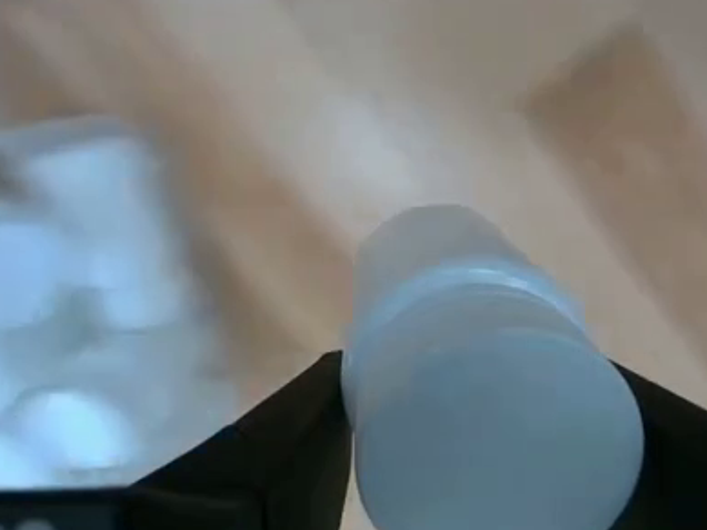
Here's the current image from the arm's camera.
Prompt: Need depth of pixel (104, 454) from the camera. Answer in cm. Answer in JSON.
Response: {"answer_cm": 22.1}

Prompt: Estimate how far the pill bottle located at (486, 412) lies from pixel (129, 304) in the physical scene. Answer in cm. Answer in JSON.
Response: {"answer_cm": 19.0}

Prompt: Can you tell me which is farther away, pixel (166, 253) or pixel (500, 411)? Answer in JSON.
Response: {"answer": "pixel (166, 253)"}

